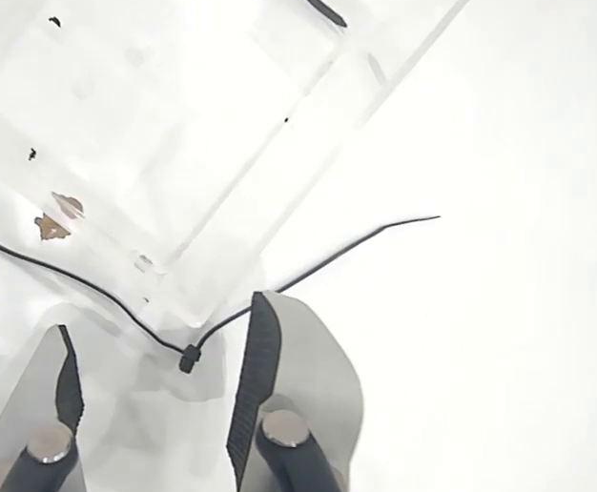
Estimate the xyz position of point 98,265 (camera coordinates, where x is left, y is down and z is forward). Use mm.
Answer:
(58, 5, 125)

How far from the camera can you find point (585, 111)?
0.647 feet

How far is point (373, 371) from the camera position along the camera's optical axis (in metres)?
0.175

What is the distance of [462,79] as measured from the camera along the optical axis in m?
0.170

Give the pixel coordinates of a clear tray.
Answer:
(154, 88)

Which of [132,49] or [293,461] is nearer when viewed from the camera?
[293,461]

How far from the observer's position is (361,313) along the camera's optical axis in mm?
168

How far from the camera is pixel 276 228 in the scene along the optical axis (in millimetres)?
148

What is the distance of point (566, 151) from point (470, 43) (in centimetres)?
6.0

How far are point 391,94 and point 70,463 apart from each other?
0.140 m

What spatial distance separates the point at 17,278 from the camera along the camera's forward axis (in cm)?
11.5

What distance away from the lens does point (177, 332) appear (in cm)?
13.9

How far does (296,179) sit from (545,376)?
0.471 ft

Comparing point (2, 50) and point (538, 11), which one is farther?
point (538, 11)

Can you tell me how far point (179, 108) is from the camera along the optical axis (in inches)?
5.06

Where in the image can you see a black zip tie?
(191, 358)

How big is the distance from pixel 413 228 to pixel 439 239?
0.012 metres

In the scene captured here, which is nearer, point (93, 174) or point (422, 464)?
point (93, 174)

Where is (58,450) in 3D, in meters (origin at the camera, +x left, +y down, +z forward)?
(0.042, 0.037, 0.071)
